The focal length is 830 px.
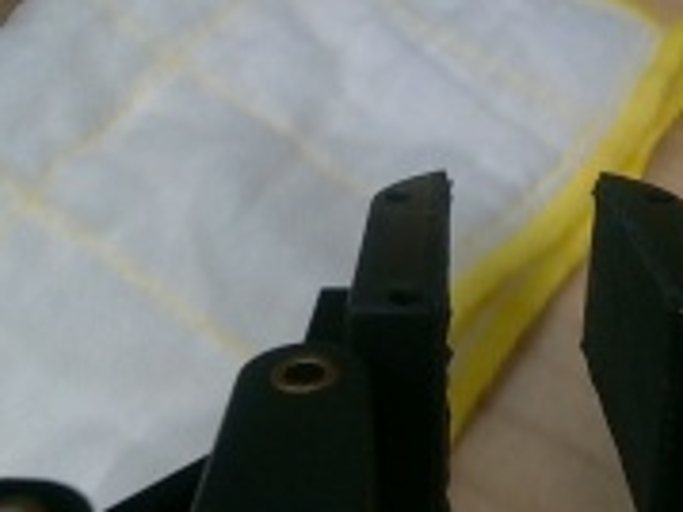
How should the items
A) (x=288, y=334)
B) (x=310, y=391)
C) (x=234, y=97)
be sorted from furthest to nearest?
(x=234, y=97) > (x=288, y=334) > (x=310, y=391)

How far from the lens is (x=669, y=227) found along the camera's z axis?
0.086 meters

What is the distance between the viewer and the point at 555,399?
156mm

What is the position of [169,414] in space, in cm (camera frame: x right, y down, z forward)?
(-2.8, 2.7, 14.6)

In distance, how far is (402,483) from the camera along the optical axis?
0.076m

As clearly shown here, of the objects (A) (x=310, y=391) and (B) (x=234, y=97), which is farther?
(B) (x=234, y=97)

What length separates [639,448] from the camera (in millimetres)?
83

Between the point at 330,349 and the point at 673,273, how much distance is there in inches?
1.34

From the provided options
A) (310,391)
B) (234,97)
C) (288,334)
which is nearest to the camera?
(310,391)

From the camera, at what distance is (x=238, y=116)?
0.176 metres

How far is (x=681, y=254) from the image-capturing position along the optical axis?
8.1 centimetres

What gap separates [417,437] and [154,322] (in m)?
0.084

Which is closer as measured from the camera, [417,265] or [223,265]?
[417,265]

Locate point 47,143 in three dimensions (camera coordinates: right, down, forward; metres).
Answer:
(-0.055, -0.022, 0.165)

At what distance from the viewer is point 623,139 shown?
0.173 meters

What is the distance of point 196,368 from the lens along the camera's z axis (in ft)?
0.486

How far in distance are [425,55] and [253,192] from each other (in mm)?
55

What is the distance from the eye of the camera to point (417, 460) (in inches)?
2.98

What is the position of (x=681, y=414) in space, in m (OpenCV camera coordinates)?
(0.032, 0.015, 0.075)

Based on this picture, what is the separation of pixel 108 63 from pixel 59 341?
0.202ft

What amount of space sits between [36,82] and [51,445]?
0.236 feet

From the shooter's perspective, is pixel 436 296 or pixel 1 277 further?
pixel 1 277

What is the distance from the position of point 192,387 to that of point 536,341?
0.066 meters
